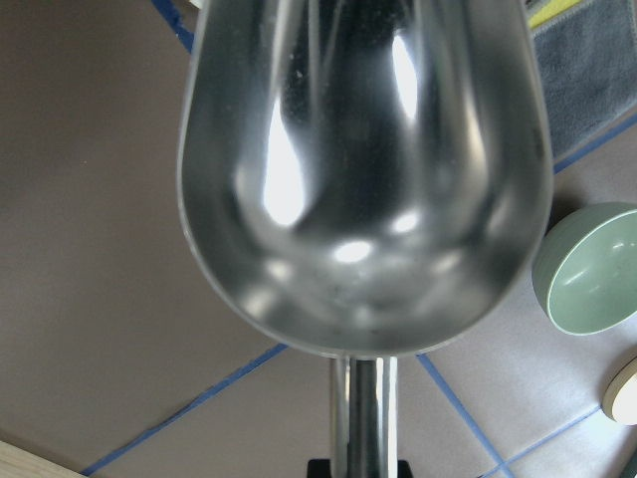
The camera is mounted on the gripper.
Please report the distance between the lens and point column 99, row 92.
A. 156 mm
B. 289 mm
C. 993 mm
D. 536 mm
B. 289 mm
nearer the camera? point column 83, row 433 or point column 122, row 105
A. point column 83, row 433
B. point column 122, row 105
B. point column 122, row 105
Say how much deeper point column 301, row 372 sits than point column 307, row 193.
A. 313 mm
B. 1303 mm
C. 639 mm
A. 313 mm
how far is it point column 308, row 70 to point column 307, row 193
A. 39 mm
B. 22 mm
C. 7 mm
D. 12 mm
A. 39 mm
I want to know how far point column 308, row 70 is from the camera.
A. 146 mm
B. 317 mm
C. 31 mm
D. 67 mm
A. 146 mm
